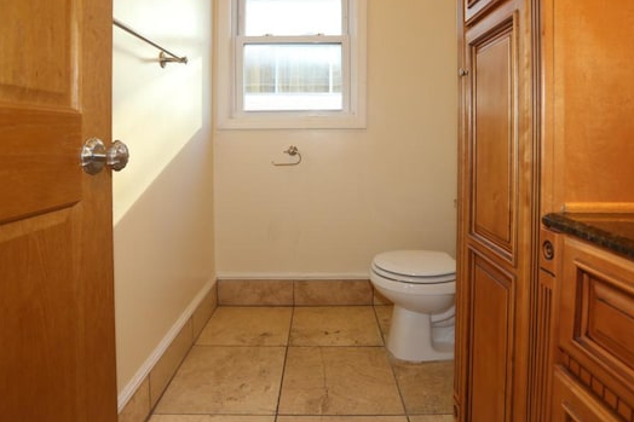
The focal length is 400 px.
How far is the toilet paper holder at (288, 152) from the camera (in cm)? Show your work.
Opposite edges: (272, 162), (301, 162)
True span ~ 18.0 cm
Span in the image = 301 - 272 = 29 px
Distance from the camera = focal length * true span / span in the image = 400 * 18.0 / 29 = 248.3 cm
